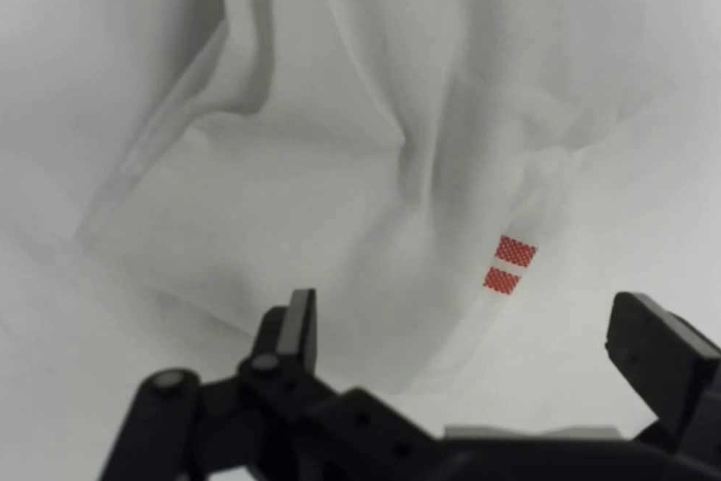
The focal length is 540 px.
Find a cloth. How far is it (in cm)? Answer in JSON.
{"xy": [348, 167], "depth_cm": 20.9}
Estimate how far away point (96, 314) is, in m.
0.215
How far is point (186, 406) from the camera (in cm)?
9.6
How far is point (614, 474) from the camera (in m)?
0.080
